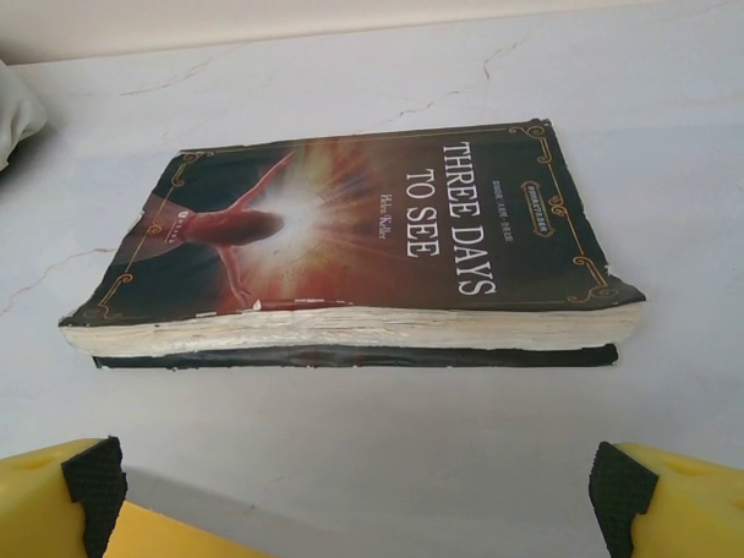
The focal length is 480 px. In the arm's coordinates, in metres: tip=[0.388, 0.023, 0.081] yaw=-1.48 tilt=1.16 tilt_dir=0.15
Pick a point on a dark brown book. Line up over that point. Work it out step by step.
Dark brown book: pixel (365, 245)
Where the gripper would land: (382, 544)
Error right in the picture ≈ -0.003 m
Error up in the picture ≈ 0.114 m
Picture right, in the arm's axes = (cos(yaw), sin(yaw)) = (cos(-1.48), sin(-1.48)) = (0.091, -0.996)
Picture up, in the arm's axes = (-sin(yaw), cos(yaw)) = (0.996, 0.091)
Move = error right × picture right + error up × picture up = -0.003 × (0.091, -0.996) + 0.114 × (0.996, 0.091) = (0.113, 0.013) m
New position = tip + move = (0.388, 0.023) + (0.113, 0.013) = (0.501, 0.036) m
Length of the move = √(0.113² + 0.013²) = 0.114 m
Lined up already (within 0.02 m)? 0.114 ≥ 0.02, so no
